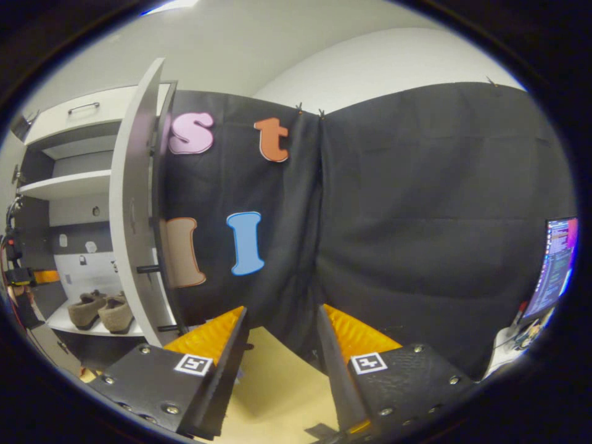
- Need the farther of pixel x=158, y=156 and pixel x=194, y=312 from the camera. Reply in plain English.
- Pixel x=194, y=312 is the more distant one.
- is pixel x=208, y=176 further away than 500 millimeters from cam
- yes
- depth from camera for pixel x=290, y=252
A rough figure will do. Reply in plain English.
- It's about 928 millimeters away.
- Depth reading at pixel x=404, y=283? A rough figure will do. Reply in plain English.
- Close to 663 millimeters.
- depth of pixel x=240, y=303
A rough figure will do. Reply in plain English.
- Roughly 813 millimeters.
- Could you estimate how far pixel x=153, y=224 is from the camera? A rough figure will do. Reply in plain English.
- Looks like 328 millimeters.
